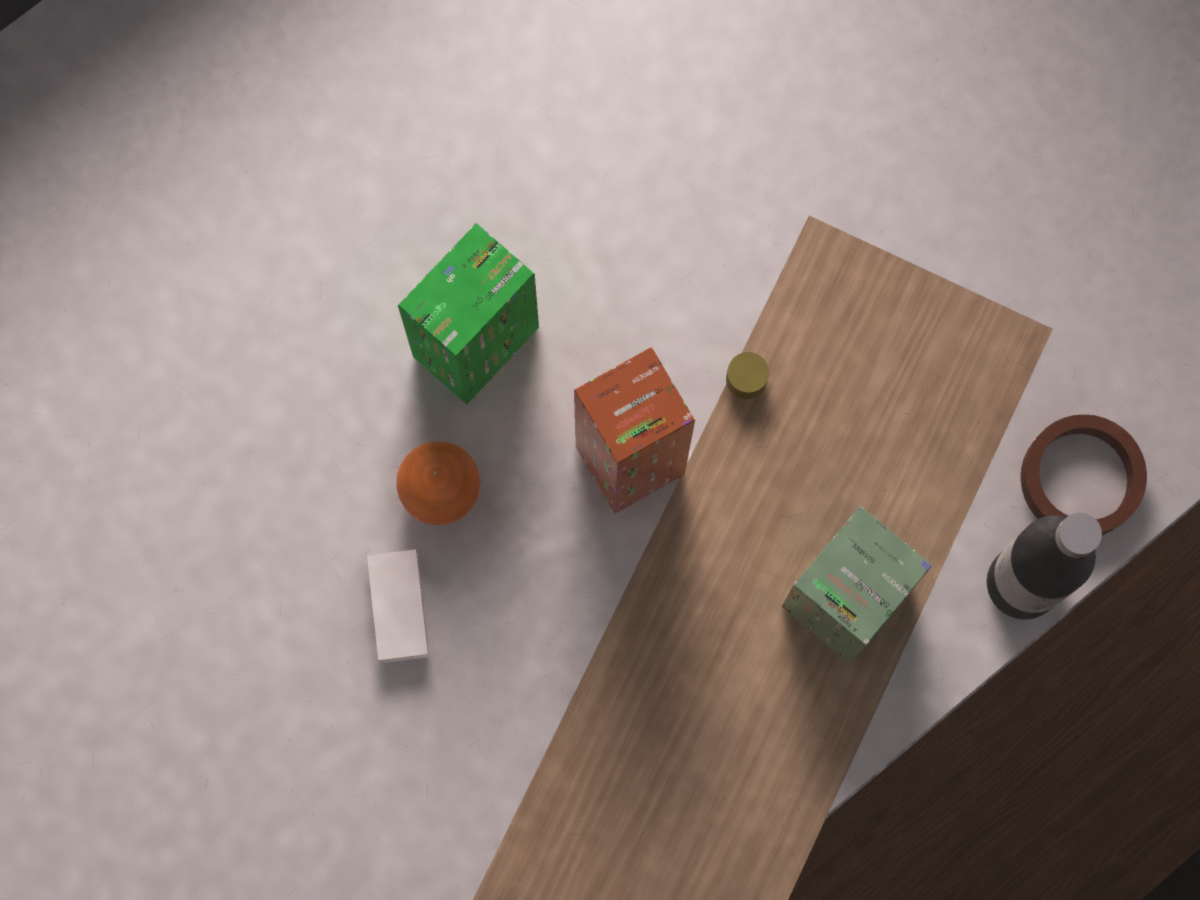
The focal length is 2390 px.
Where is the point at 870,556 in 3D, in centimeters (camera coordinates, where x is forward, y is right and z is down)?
(182.0, 20.6, 8.1)

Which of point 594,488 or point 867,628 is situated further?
point 594,488

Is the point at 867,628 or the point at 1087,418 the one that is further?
the point at 1087,418

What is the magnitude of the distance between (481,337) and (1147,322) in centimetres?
56.5

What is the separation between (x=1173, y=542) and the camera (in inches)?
113.45

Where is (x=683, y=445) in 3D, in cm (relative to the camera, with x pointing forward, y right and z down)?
(182.1, 6.4, -0.3)

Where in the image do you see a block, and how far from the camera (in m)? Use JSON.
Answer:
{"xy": [398, 606], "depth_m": 1.905}

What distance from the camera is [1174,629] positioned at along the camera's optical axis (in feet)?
9.382

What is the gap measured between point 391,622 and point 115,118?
19.44 inches

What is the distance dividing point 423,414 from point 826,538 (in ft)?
1.129

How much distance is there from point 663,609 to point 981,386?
1.054 feet

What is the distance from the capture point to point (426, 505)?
1.889 m

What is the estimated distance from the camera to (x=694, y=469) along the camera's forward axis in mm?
1951

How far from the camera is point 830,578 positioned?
1.816 meters

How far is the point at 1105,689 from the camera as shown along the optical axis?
2844mm

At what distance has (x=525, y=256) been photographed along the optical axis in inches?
78.26

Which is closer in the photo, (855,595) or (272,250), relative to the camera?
(855,595)

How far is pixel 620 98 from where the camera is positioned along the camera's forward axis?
201.7 centimetres

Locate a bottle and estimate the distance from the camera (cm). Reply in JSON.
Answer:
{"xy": [1044, 565], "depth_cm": 176.6}
